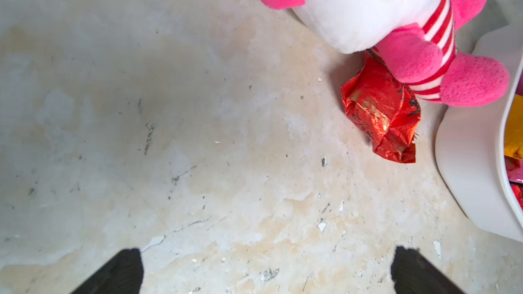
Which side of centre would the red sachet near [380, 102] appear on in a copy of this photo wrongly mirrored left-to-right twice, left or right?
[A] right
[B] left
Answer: [A] right
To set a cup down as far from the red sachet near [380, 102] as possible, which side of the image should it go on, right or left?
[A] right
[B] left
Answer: [B] left
